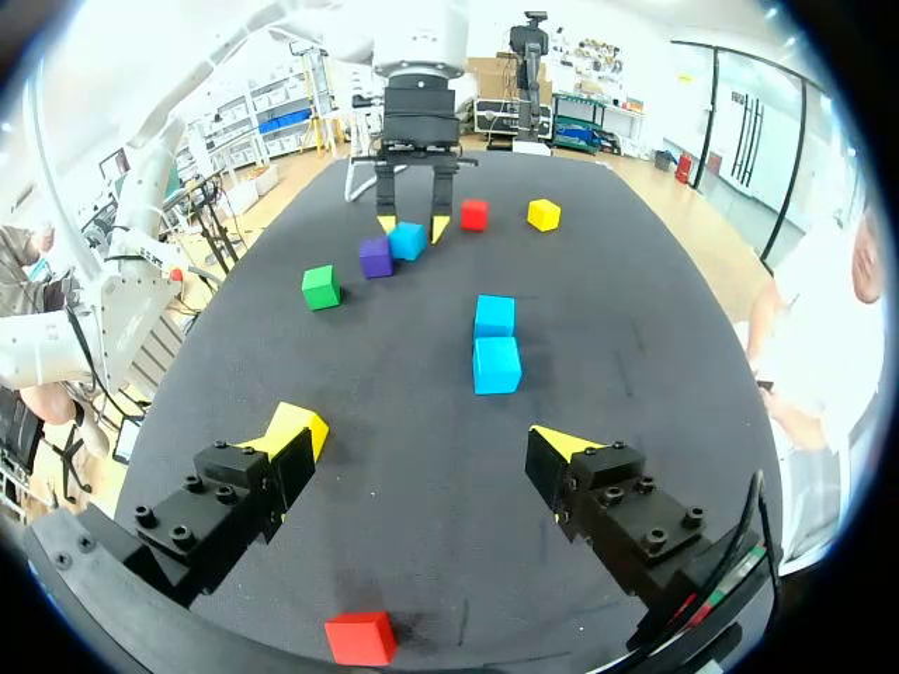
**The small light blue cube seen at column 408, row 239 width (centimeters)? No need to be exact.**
4 centimeters

